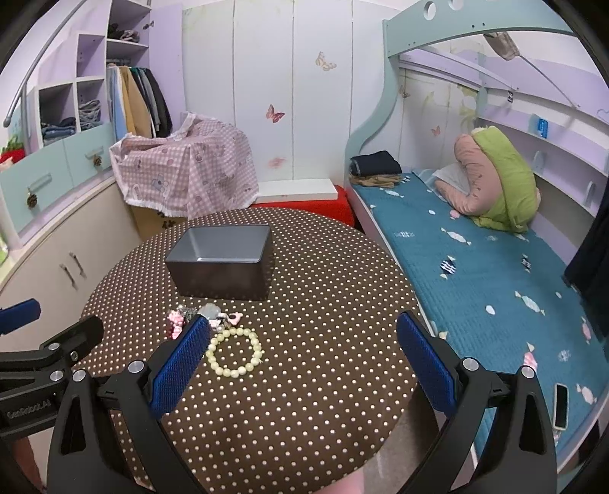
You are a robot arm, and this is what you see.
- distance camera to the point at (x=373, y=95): 52.6 inches
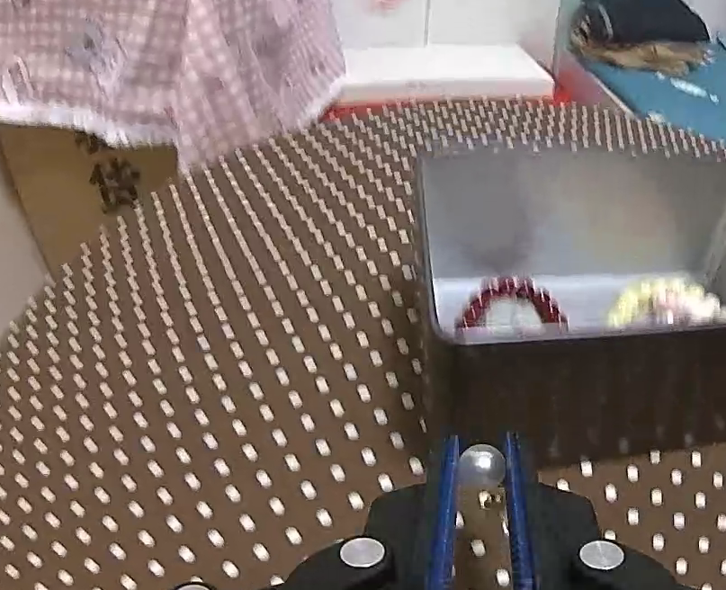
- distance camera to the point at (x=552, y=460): 6.7 inches
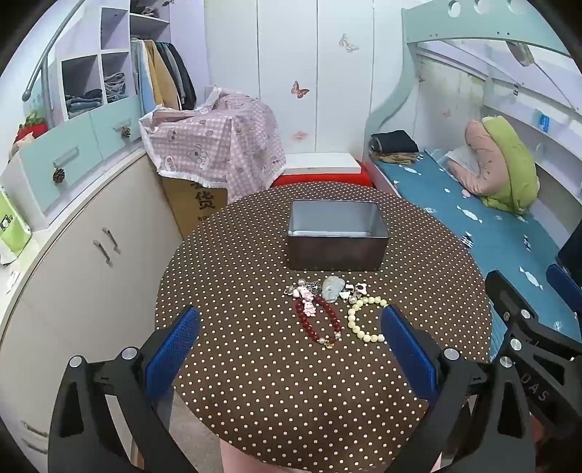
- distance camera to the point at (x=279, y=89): 52.0 inches
